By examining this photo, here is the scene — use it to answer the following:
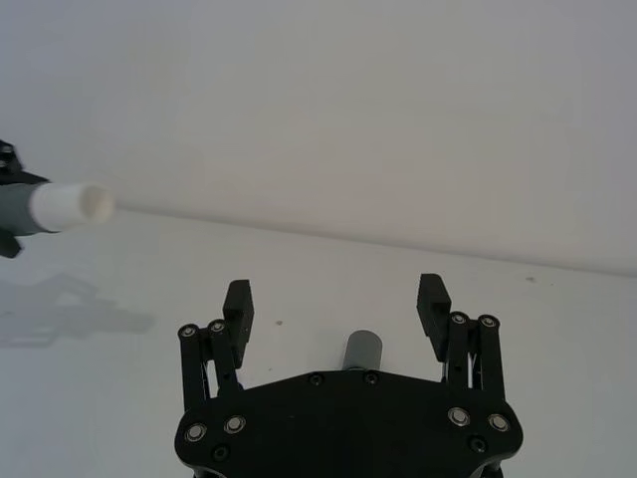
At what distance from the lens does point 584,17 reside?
11.14 inches

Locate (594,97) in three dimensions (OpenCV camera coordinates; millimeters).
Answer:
(224, -116, 316)

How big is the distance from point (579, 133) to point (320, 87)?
0.227 metres

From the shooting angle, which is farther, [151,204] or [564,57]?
[151,204]

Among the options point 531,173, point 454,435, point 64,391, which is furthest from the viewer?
point 531,173

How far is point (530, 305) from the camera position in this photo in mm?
361

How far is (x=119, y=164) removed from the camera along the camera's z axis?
1.336ft

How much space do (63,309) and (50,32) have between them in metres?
0.237

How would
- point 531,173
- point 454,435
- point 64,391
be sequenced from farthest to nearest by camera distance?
point 531,173 → point 64,391 → point 454,435

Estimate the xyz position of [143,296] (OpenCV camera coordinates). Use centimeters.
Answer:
(-15.2, 5.0, 33.5)

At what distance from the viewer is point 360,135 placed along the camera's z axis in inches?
14.13

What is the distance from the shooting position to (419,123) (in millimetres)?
345

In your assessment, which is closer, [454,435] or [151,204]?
[454,435]

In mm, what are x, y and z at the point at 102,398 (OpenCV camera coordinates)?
(-145, 106, 257)

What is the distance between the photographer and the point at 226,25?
1.034ft

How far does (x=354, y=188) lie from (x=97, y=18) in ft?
0.876

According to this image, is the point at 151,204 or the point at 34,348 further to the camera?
the point at 151,204

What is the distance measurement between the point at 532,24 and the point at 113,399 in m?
0.400

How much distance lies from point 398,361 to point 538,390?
0.340ft

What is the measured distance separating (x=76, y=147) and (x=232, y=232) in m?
0.181

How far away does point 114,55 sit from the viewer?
33.8cm

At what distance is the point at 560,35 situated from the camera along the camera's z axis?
292mm

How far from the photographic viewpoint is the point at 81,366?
0.277 metres
